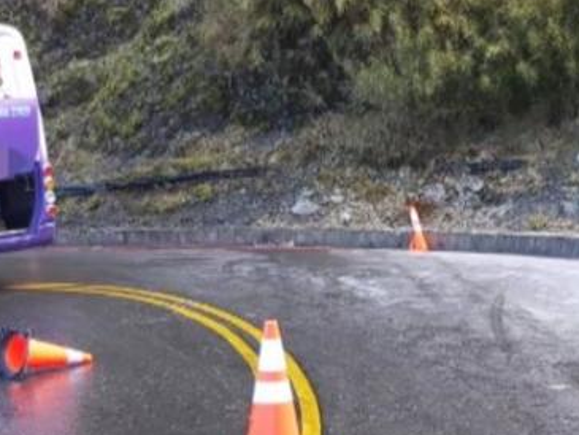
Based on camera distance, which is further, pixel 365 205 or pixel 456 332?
pixel 365 205

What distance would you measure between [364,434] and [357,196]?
14740 millimetres

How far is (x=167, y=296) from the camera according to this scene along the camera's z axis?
49.9ft

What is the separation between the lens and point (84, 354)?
1116cm

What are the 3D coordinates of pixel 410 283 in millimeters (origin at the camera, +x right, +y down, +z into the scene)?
(1327, 724, 15299)

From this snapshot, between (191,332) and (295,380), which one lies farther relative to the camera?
(191,332)

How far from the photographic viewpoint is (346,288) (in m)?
15.1

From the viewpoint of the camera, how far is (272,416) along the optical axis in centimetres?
749

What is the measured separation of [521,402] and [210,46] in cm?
1961

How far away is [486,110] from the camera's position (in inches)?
905

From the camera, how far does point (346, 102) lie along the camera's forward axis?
25.3m

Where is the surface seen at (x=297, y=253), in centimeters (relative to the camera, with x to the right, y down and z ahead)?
(11, 51, 1976)

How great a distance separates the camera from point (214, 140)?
26849mm

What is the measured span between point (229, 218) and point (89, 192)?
4.10m

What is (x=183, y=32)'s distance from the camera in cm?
3004

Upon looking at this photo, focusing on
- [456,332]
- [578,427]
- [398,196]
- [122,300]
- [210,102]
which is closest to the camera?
[578,427]

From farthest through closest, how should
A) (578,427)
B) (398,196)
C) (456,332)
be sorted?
(398,196)
(456,332)
(578,427)

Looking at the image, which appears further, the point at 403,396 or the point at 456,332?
the point at 456,332

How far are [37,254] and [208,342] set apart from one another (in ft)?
35.6

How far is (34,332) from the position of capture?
13101mm

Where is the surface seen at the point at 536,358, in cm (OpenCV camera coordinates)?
(187, 106, 1045)

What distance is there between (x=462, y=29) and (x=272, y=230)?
14.4ft

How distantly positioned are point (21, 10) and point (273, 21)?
1213cm
